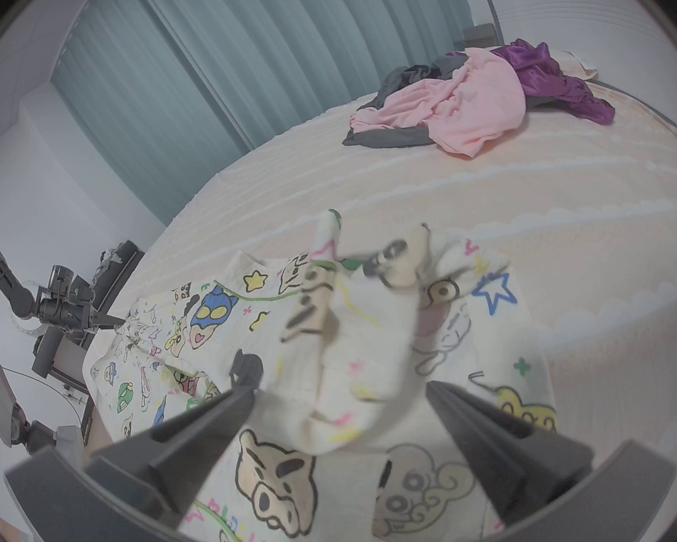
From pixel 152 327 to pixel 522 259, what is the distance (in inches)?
17.02

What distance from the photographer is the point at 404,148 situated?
261 mm

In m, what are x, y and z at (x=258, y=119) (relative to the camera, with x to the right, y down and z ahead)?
(-0.556, -1.079, 1.242)

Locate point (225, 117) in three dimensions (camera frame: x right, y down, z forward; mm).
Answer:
(-818, -1132, 1216)

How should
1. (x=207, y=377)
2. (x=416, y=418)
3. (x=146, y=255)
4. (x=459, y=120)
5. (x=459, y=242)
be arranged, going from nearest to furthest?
(x=416, y=418) → (x=459, y=242) → (x=207, y=377) → (x=459, y=120) → (x=146, y=255)

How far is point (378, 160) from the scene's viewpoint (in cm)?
26.1

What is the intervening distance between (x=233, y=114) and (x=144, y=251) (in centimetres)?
174.8

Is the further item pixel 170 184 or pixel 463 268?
pixel 170 184

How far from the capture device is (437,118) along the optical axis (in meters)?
0.238

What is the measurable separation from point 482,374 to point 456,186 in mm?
158

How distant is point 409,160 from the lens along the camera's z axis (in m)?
0.231

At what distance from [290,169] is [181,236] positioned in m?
0.408

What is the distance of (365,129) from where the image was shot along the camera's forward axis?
1.050ft

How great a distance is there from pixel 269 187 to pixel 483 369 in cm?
42.5

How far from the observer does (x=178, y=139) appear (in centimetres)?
129.1

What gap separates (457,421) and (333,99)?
5.206ft

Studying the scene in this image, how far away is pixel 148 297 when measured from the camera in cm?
35.1

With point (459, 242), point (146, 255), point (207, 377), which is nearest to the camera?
point (459, 242)

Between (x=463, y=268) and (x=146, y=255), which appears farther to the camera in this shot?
(x=146, y=255)

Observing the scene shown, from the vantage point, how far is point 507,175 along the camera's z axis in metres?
0.151

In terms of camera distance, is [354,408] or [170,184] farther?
[170,184]

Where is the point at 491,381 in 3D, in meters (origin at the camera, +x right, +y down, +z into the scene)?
(0.067, 0.047, 0.071)

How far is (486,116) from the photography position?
0.593ft
